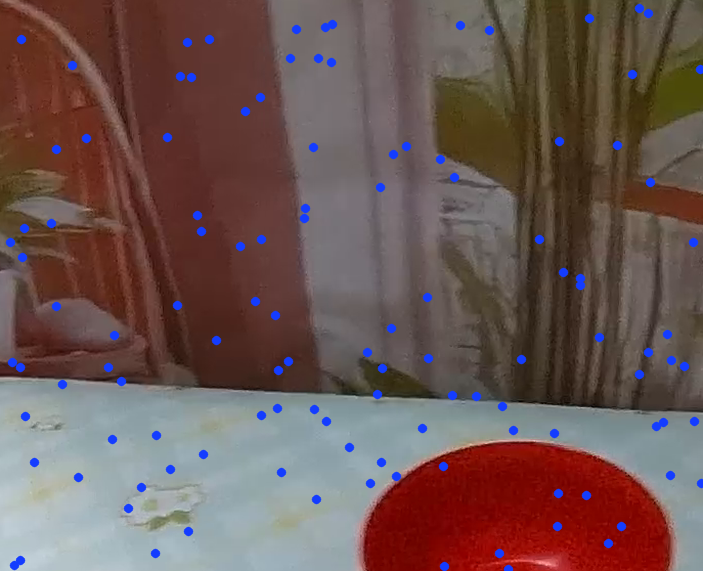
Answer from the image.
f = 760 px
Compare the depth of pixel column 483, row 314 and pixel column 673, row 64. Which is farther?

Pixel column 483, row 314.

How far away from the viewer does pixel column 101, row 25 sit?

48.2 cm.

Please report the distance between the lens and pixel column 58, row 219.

56.4 cm.

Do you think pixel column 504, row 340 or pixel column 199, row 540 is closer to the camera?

Pixel column 199, row 540.

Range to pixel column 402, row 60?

44.0 cm.

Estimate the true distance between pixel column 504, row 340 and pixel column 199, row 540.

24.2 cm.

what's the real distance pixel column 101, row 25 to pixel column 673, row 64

35.6 cm.

